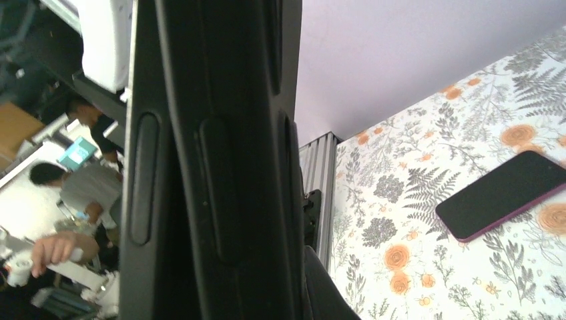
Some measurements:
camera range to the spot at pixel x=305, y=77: 701 millimetres
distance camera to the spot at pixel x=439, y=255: 384 millimetres
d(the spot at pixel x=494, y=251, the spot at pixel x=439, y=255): 63 millimetres
